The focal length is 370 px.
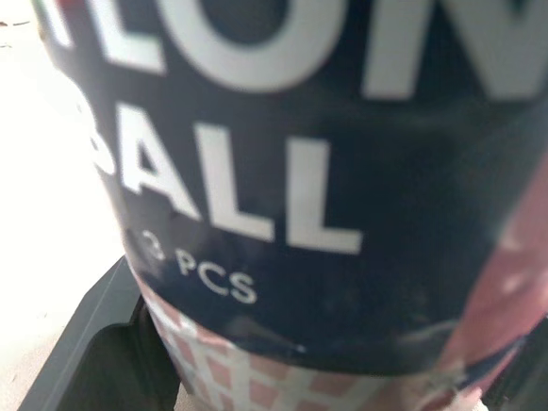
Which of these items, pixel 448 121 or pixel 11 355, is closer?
pixel 448 121

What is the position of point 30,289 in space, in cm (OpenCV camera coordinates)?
(-7.2, 2.5, 11.0)

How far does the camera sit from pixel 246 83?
1.70 inches

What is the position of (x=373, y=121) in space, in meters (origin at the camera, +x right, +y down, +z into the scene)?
(0.011, -0.010, 0.042)

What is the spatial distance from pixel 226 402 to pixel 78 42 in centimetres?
5.9

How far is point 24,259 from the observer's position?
0.396 ft

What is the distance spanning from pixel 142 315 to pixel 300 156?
0.040m

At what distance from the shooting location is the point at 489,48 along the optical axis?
0.039m

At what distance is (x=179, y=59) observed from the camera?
44mm

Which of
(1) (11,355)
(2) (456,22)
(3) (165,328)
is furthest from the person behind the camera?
(1) (11,355)

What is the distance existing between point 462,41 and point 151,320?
0.062 meters

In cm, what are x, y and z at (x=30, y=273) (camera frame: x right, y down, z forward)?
(-7.6, 2.1, 11.5)

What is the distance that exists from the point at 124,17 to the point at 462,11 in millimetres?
38

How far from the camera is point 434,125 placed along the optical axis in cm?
4.2

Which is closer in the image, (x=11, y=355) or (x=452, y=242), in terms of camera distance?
(x=452, y=242)

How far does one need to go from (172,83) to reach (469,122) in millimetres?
36

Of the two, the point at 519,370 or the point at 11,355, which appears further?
the point at 11,355

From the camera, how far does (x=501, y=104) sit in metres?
0.041

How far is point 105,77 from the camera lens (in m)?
0.050

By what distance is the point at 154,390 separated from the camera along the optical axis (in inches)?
2.75

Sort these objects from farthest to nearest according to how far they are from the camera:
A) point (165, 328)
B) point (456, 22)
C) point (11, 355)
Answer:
point (11, 355) > point (165, 328) > point (456, 22)

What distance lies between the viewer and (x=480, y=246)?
5.0 cm

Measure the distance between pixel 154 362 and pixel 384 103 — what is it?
0.060 meters
